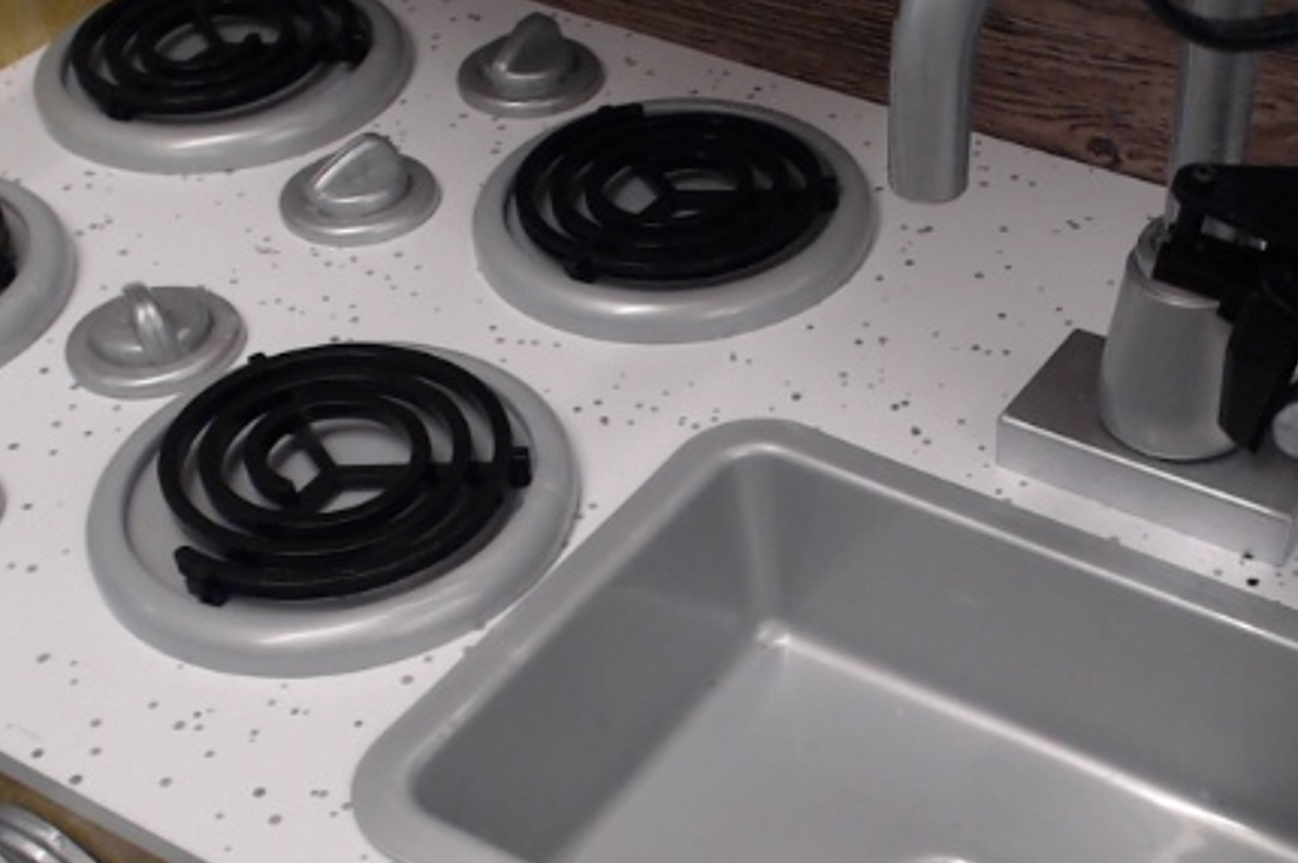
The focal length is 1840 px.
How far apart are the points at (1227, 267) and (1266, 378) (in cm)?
2.8
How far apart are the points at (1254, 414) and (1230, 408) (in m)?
0.006
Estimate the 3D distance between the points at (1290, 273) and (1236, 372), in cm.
2.9
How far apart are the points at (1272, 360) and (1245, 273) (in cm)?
2.1
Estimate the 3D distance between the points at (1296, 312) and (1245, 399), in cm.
3.0
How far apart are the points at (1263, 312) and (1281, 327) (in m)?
0.006
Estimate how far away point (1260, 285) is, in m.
0.418
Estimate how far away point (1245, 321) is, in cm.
42.3
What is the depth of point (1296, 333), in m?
0.419
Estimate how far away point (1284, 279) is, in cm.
41.9
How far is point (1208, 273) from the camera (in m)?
0.426
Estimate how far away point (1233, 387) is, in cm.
44.1
